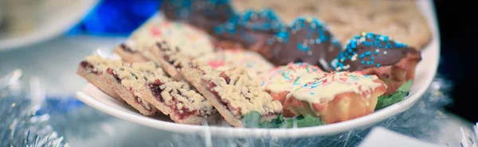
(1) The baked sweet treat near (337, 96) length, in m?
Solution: 0.061 m
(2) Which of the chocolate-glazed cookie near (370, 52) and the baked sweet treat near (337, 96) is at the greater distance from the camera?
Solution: the chocolate-glazed cookie
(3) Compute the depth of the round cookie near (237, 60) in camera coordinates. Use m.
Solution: 0.545 m
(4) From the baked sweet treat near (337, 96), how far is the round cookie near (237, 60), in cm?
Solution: 15.6 cm
